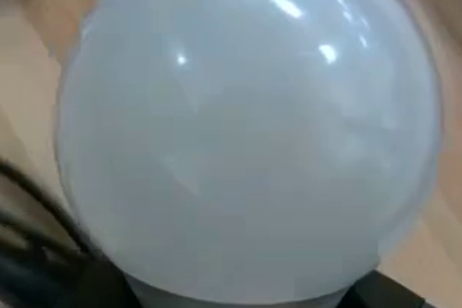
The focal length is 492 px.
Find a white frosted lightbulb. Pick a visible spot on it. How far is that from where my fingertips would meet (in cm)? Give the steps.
Where the fingertips would meet: pixel (242, 263), depth ≈ 10.9 cm
White frosted lightbulb: pixel (248, 108), depth ≈ 5.7 cm
Forward = object depth - fingertip depth = 5.7 - 10.9 = -5.2 cm
Right of the fingertips ≈ -0.4 cm
Down from the fingertips ≈ -2.7 cm
Distance = √(forward² + right² + down²) = √((-5.2)² + (-0.4)² + (-2.7)²) = 5.9 cm
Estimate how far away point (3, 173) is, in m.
0.144
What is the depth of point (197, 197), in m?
0.059
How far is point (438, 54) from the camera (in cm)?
15.5
